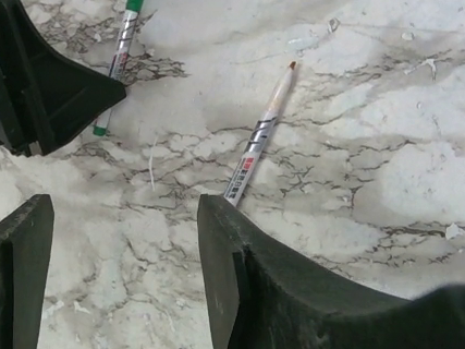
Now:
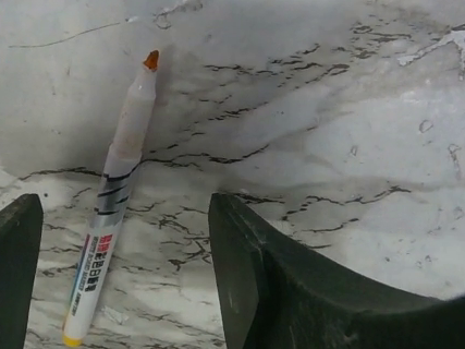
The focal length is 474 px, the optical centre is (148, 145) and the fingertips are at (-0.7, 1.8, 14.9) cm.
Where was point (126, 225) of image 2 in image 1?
[261, 163]
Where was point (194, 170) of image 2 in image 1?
[303, 129]
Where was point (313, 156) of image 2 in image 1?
[364, 121]
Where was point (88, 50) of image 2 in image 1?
[264, 65]
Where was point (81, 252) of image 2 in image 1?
[229, 183]
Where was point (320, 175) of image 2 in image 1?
[367, 132]
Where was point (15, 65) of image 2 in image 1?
[229, 72]
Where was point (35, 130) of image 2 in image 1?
[229, 105]
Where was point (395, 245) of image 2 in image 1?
[410, 180]
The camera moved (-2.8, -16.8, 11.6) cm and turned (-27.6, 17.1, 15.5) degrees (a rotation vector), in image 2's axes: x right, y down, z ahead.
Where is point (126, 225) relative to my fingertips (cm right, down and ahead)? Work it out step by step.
Same point in image 1: (261, 163)
Lens distortion: small
Corrected for the turn = (261, 163) rotated by (27.6, -17.1, -15.5) degrees = (88, -91)
Disparity in y = -91 - 225 = -316 px
Pixels from centre = -91 - 145 = -236 px
Depth = (focal length * move down - pixels from centre * move ahead) / disparity = (474 * (-16.8) - (-236) * 11.6) / (-316) = (-7963.2 - (-2737.6)) / (-316) = -5225.6 / (-316) = 16.5 cm
Right of the camera = (x - centre x) * depth / focal length = (126 - 148) * 16.5 / 474 = -0.8 cm
Down from the camera = (y - centre y) * depth / focal length = (225 - 145) * 16.5 / 474 = 2.8 cm
From the fingertips = (right, down, depth) - fingertips = (-0.8, 2.8, 16.5) - (-0.7, 1.8, 14.9) = (-0.1, 1.0, 1.6) cm
Is that point where the fingertips would close? no
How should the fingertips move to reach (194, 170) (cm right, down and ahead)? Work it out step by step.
Same point in image 1: (303, 129)
Lens distortion: small
Corrected for the turn = (303, 129) rotated by (27.6, -17.1, -15.5) degrees = (123, -143)
Disparity in y = -143 - 170 = -313 px
Pixels from centre = -143 - 145 = -288 px
Depth = (focal length * move down - pixels from centre * move ahead) / disparity = (474 * (-16.8) - (-288) * 11.6) / (-313) = (-7963.2 - (-3340.8)) / (-313) = -4622.4 / (-313) = 14.8 cm
Right of the camera = (x - centre x) * depth / focal length = (194 - 148) * 14.8 / 474 = 1.4 cm
Down from the camera = (y - centre y) * depth / focal length = (170 - 145) * 14.8 / 474 = 0.8 cm
From the fingertips = (right, down, depth) - fingertips = (1.4, 0.8, 14.8) - (-0.7, 1.8, 14.9) = (2.1, -1.0, -0.1) cm
Is that point where the fingertips would close? maybe
